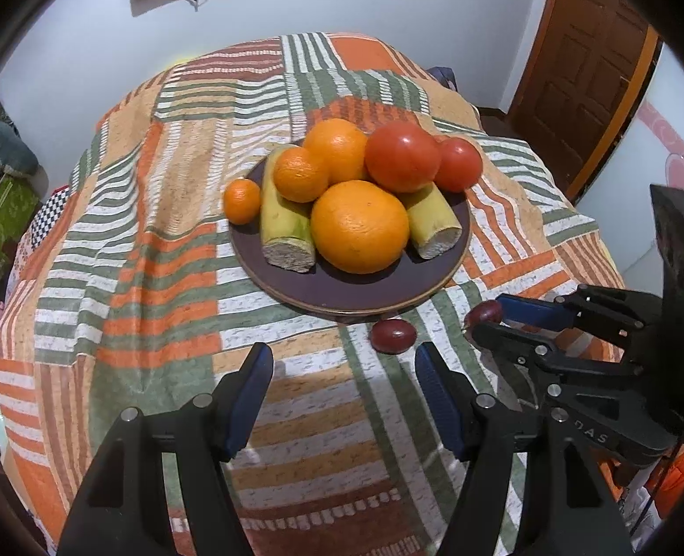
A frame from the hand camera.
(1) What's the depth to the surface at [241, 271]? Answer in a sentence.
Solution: From where the picture was taken, the surface at [241, 271] is about 18.5 centimetres away.
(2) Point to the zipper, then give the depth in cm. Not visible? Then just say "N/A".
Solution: N/A
